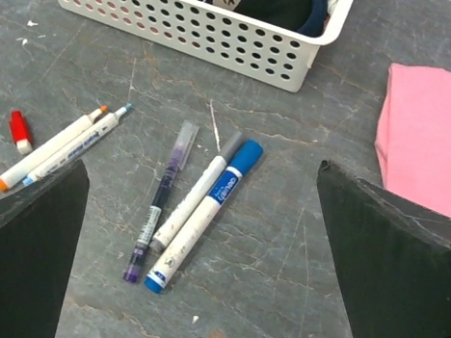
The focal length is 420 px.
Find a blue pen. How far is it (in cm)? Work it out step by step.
Pixel: (249, 154)
Edges: (149, 289), (257, 143)
Span in the image = √((257 - 149)² + (289 - 143)²) = 182 px
Real span ≈ 14.2 cm
Depth = focal length × real span / span in the image = 420 × 14.2 / 182 = 32.8 cm
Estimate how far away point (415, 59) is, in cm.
42.2
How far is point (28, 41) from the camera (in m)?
0.42
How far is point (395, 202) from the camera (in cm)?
10.2
